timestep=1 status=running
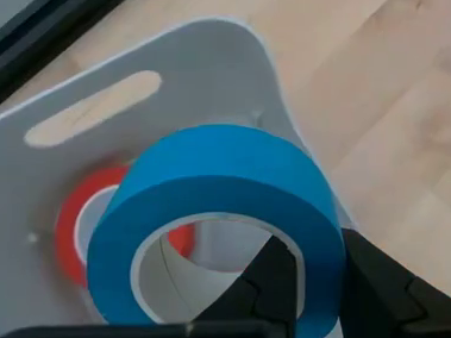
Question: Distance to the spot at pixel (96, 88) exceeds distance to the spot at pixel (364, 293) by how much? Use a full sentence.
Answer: The offset in depth of the spot at pixel (96, 88) relative to the spot at pixel (364, 293) is 7.9 cm.

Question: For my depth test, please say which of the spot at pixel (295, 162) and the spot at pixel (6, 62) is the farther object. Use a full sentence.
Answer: Comparing the spot at pixel (295, 162) with the spot at pixel (6, 62), the object at greater depth is the spot at pixel (6, 62).

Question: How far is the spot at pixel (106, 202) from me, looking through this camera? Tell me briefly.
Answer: The depth of the spot at pixel (106, 202) is 19.2 cm.

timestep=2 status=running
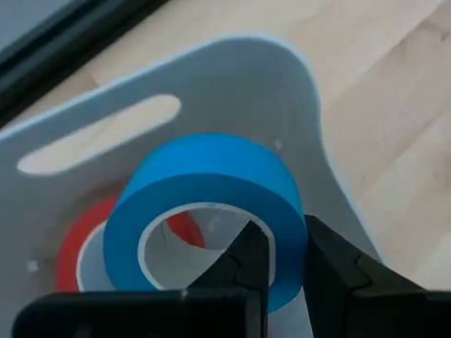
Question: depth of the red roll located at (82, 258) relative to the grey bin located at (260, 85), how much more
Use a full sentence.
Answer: The red roll located at (82, 258) is farther from the camera than the grey bin located at (260, 85) by 2.7 cm.

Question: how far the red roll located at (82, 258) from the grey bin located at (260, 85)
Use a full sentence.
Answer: The grey bin located at (260, 85) lies at a distance from the red roll located at (82, 258) of about 10.4 cm.

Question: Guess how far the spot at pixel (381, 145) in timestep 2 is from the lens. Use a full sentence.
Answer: Judging by eye, the spot at pixel (381, 145) in timestep 2 is 16.0 cm from the camera.

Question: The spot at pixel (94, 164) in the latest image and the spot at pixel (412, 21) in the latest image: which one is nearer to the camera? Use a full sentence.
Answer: Of the spot at pixel (94, 164) in the latest image and the spot at pixel (412, 21) in the latest image, the shallower in depth is the spot at pixel (94, 164) in the latest image.

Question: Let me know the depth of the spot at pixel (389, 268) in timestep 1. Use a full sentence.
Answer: The range from the camera to the spot at pixel (389, 268) in timestep 1 is 7.5 cm.

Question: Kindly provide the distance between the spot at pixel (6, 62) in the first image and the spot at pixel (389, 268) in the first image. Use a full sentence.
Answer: A straight line from the spot at pixel (6, 62) in the first image to the spot at pixel (389, 268) in the first image would be 22.1 cm long.

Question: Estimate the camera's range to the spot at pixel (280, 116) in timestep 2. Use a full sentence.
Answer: Judging by eye, the spot at pixel (280, 116) in timestep 2 is 11.9 cm from the camera.

